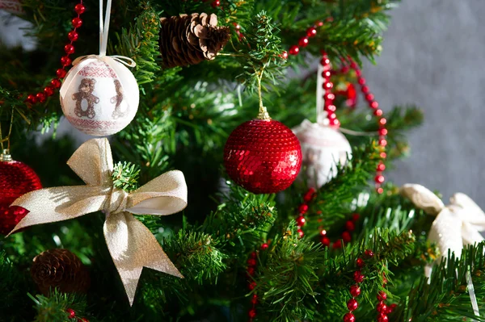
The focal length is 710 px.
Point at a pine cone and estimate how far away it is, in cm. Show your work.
Pixel: (191, 39)
Endpoints: (160, 46), (229, 30)
Apparent size = sqrt((229 - 160)^2 + (46 - 30)^2) = 71 px
Real size: about 6.3 cm
Distance from the camera = focal length * real size / apparent size = 710 * 6.3 / 71 = 63.0 cm
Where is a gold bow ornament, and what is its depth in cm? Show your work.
Pixel: (115, 211)
Endpoints: (31, 191), (182, 277)
Apparent size = sqrt((182 - 31)^2 + (277 - 191)^2) = 174 px
Real size: about 15.1 cm
Distance from the camera = focal length * real size / apparent size = 710 * 15.1 / 174 = 61.6 cm
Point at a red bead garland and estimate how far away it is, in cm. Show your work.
Pixel: (381, 124)
Endpoints: (353, 61), (382, 192)
Apparent size = sqrt((382 - 353)^2 + (192 - 61)^2) = 134 px
Real size: about 16.3 cm
Distance from the camera = focal length * real size / apparent size = 710 * 16.3 / 134 = 86.4 cm
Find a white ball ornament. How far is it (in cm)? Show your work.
Pixel: (99, 95)
Endpoints: (89, 56), (109, 135)
Apparent size = sqrt((109 - 89)^2 + (135 - 56)^2) = 81 px
Real size: about 6.8 cm
Distance from the camera = focal length * real size / apparent size = 710 * 6.8 / 81 = 59.6 cm
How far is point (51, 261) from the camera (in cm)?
65.7
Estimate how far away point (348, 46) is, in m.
0.741
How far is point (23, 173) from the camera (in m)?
0.660
